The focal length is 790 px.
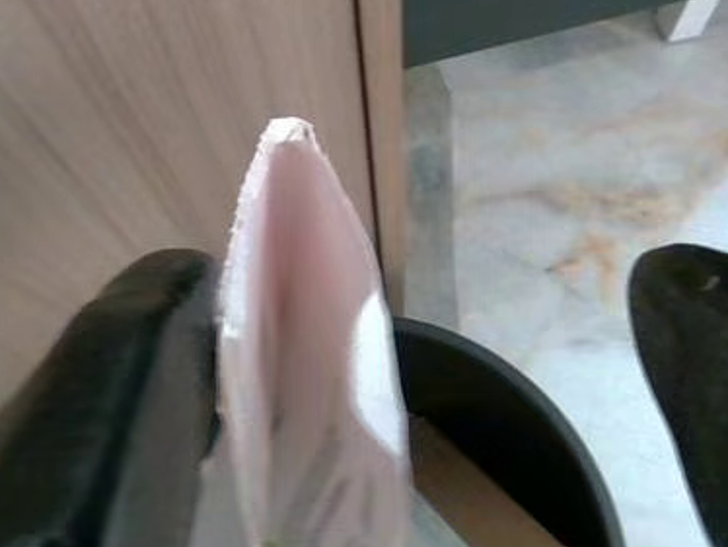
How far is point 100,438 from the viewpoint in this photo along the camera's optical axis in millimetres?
60

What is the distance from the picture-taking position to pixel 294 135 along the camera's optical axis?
101mm

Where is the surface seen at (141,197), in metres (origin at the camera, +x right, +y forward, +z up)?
(-0.099, 0.340, 0.033)

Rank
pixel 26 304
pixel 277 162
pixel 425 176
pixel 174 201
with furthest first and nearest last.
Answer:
pixel 425 176, pixel 26 304, pixel 174 201, pixel 277 162

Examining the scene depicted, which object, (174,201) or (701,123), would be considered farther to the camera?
(701,123)

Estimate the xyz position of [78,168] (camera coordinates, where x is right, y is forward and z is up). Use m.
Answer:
(-0.113, 0.301, 0.041)

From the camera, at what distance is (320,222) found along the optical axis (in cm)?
10.7

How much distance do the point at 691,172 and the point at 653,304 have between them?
0.802 metres

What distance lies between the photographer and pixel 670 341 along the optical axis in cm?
9.5

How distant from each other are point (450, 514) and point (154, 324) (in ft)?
1.703

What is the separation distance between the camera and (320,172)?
0.105 m

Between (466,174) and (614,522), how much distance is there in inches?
17.62

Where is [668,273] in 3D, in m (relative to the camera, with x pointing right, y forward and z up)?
(0.035, 0.095, 0.000)

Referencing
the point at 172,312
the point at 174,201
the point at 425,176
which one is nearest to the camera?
the point at 172,312

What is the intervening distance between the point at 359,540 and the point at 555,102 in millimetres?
811

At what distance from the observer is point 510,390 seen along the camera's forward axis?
1.623 feet

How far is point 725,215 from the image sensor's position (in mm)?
817

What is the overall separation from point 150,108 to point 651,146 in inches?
26.98

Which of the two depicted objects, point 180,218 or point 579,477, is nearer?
point 180,218

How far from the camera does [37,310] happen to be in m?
0.440

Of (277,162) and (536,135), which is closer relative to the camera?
(277,162)

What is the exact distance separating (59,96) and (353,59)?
10.4 cm

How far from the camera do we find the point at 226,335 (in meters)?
0.088
